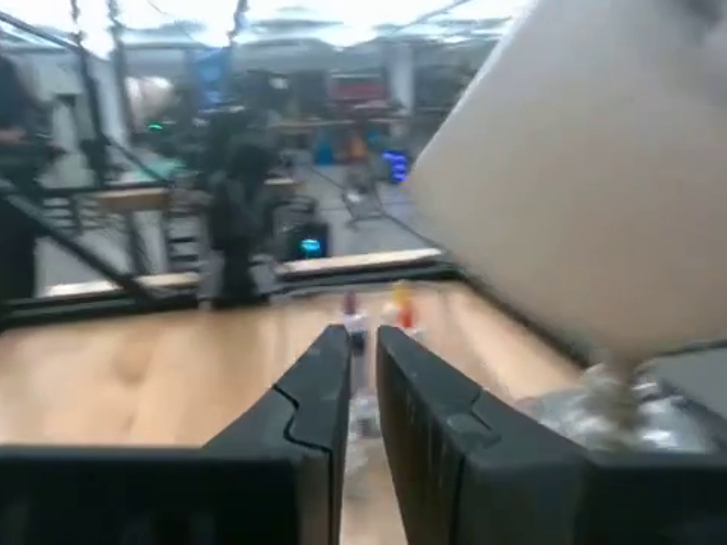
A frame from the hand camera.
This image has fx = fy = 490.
Compared with pixel (x=621, y=120), pixel (x=456, y=197) is farther from the lens by 70mm.
The camera is separated from pixel (x=635, y=344) by 324mm.
Seen from the camera, pixel (x=520, y=329) lies further off than pixel (x=535, y=65) by about 375mm.
